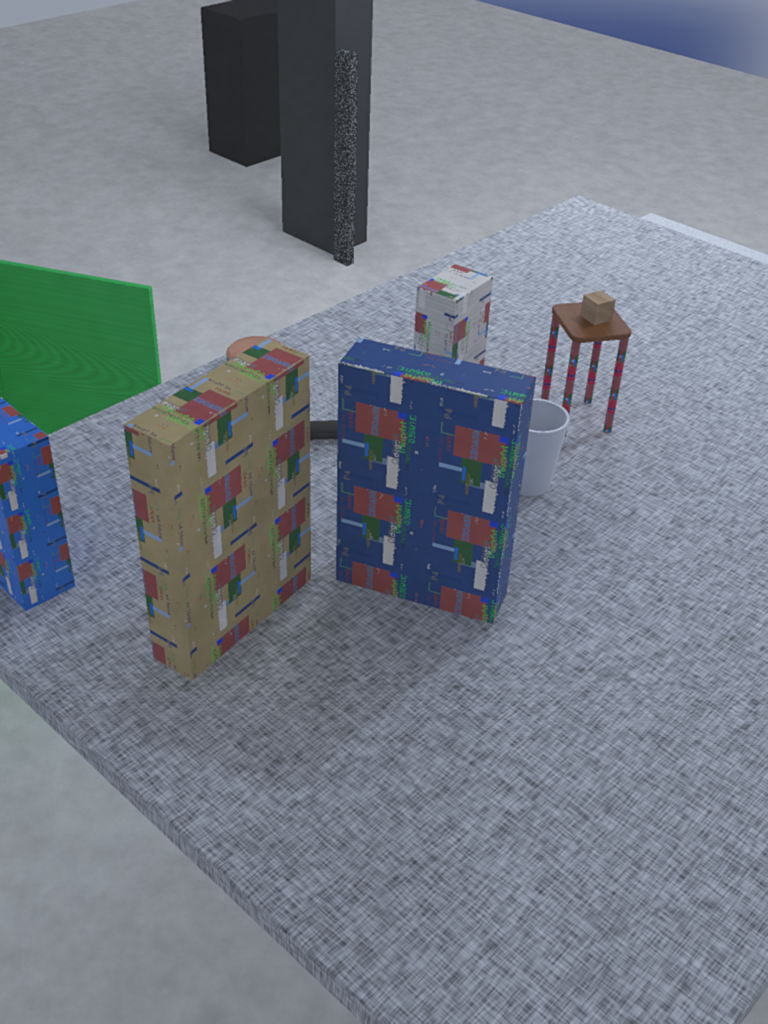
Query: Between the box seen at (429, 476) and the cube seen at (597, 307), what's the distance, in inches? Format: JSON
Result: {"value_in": 16.9}
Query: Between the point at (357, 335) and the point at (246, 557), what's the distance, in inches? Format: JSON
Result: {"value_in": 26.1}
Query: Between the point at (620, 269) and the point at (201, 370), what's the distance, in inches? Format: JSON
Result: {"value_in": 29.9}
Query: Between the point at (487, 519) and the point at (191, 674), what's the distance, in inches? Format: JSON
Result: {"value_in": 13.3}
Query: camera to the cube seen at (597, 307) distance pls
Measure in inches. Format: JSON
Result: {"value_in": 56.4}
